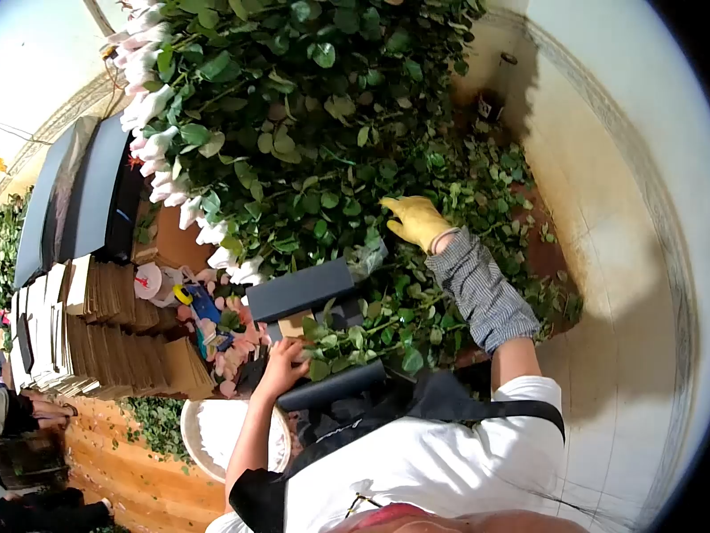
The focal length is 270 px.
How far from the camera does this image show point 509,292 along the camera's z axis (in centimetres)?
40.3

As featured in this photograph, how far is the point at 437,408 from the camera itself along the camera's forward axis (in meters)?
0.276

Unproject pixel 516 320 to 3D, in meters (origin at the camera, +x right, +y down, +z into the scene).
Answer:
(0.266, 0.087, 0.384)

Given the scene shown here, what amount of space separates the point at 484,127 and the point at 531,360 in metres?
0.963

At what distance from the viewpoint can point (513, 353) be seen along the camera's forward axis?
0.336m

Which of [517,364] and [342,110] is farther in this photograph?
[342,110]

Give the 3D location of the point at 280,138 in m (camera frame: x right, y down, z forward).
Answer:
(-0.135, -0.243, 0.462)

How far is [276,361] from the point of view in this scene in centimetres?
50.6

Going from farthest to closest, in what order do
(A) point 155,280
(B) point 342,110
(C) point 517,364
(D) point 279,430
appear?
(D) point 279,430 > (A) point 155,280 > (B) point 342,110 > (C) point 517,364

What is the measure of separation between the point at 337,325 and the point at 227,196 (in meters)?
0.361

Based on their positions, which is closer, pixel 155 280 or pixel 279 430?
pixel 155 280

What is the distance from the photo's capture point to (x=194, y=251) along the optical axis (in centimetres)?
65.2

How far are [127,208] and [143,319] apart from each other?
0.303m

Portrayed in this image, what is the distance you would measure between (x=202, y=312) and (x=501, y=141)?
1.240 metres

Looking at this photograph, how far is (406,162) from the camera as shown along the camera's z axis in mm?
653

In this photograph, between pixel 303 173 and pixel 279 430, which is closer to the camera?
pixel 303 173

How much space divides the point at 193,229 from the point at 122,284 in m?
0.248

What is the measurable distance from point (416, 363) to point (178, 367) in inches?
23.76

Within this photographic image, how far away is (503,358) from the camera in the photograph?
0.341 m

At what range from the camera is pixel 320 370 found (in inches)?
20.01

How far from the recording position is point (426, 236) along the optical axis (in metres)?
0.456

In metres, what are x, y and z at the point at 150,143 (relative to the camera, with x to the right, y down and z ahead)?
(-0.328, -0.206, 0.319)

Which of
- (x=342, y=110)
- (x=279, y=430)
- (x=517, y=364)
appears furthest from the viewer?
(x=279, y=430)
